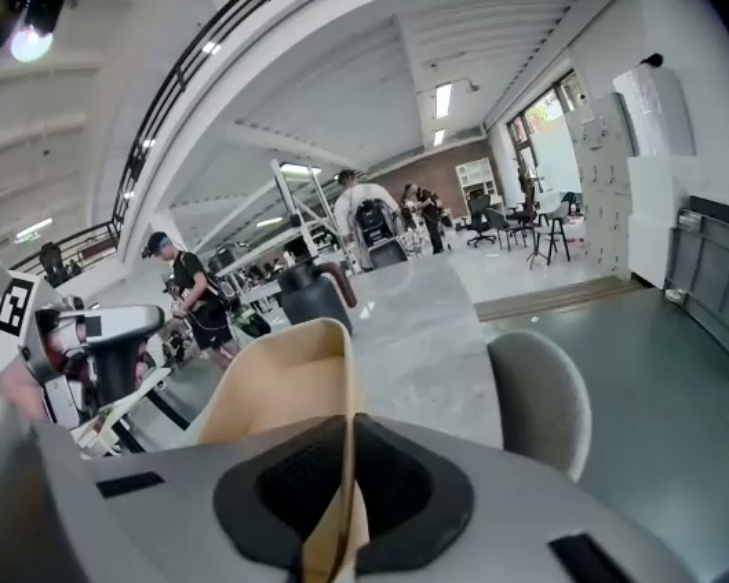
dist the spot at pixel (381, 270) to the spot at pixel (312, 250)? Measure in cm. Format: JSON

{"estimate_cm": 87.3}

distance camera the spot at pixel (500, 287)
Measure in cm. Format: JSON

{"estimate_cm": 228.9}

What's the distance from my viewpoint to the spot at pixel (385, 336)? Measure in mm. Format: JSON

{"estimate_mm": 458}

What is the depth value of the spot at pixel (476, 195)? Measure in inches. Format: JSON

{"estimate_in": 146.5}

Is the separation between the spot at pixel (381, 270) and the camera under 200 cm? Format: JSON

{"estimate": true}

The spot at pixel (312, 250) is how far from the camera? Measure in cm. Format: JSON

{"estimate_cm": 168.5}

